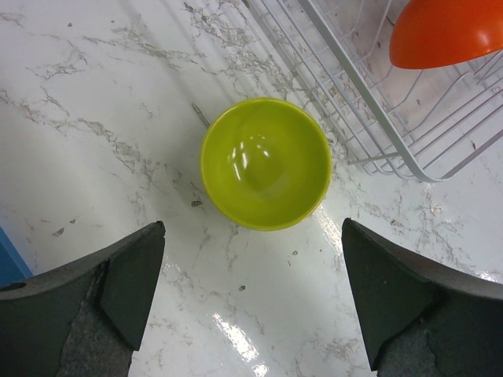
<question>Where should a highlight box go to cover the red-orange bowl at x=437, y=33, left or right?</question>
<answer>right</answer>
<question>To push the red-orange bowl at x=437, y=33 off the farther of the photo's left and right edges, which side of it do I poke, left or right?</question>
<answer>right</answer>
